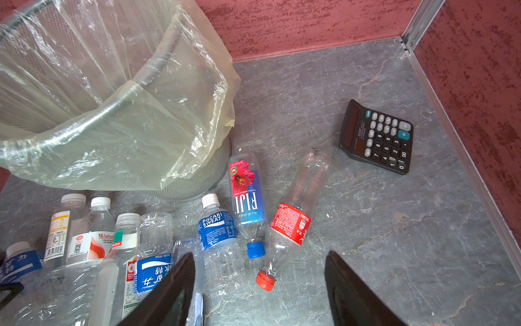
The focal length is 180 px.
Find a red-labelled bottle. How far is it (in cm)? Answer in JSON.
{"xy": [286, 231], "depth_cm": 30.1}
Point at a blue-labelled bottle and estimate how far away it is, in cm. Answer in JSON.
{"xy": [247, 190], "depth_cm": 33.3}
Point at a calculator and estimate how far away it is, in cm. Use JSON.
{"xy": [375, 134], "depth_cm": 38.5}
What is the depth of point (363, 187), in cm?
37.0
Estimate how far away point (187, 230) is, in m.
0.39
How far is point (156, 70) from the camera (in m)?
0.16
